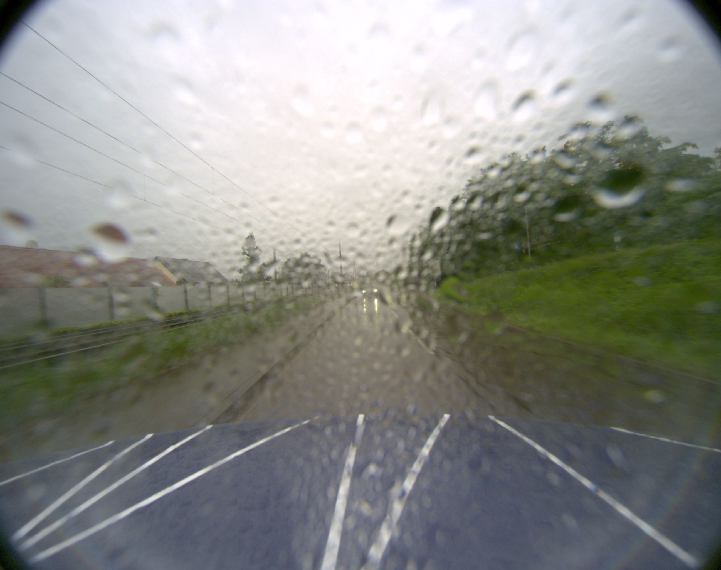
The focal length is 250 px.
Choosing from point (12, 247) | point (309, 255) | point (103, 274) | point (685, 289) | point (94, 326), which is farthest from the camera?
point (309, 255)

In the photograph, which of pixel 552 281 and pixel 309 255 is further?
pixel 309 255

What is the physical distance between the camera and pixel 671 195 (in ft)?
46.9

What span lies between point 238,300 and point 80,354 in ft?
53.6

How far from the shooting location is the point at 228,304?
22017 millimetres

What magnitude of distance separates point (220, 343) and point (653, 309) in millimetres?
9570

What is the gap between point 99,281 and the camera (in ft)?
82.4

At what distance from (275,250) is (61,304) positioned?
26.2 metres

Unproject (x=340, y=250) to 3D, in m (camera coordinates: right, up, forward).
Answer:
(-2.92, 5.10, 35.08)

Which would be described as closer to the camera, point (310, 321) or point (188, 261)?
point (310, 321)

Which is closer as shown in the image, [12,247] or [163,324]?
[163,324]

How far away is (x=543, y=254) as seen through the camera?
21514 millimetres

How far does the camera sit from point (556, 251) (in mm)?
20764

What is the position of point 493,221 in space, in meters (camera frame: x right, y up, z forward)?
(12.12, 6.06, 23.35)

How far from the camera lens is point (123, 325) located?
1245 cm

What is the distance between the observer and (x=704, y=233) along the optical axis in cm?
1102

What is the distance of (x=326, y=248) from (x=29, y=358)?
29.2 m

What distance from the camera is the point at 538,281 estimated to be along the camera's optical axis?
10.0 metres

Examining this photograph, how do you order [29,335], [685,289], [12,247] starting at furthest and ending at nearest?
[12,247]
[29,335]
[685,289]

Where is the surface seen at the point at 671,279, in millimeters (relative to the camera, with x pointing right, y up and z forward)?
(7872, 208, 6446)

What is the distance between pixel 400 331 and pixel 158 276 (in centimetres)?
3637

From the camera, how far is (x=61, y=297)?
1035cm

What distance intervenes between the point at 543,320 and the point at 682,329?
10.1 ft
